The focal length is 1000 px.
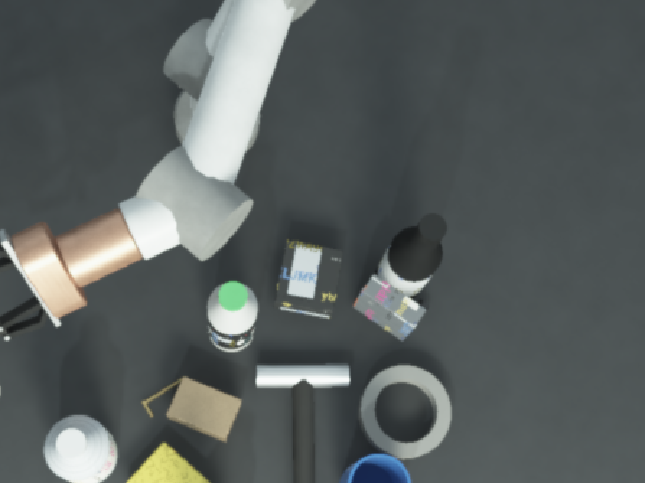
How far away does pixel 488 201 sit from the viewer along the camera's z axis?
1.314 m

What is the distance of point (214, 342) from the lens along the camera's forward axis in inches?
47.80

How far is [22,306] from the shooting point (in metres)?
1.043

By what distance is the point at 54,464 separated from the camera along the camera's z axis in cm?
106.8

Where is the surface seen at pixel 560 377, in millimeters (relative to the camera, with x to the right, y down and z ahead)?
(297, 169, 1255)

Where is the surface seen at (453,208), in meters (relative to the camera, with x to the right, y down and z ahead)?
(0.171, -0.043, 1.307)

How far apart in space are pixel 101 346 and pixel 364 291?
32.4 centimetres

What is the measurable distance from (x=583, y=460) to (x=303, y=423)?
34.8 centimetres

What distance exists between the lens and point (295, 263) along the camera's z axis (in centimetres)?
123.4

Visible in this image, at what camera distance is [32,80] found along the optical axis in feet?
4.271

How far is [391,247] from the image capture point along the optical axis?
1.135m

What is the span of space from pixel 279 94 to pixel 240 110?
0.985 ft

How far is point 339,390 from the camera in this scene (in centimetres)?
122.4

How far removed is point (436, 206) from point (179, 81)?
37.5 centimetres

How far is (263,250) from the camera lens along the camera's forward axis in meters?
1.266

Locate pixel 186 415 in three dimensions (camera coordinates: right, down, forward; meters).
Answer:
(-0.155, 0.200, 1.154)
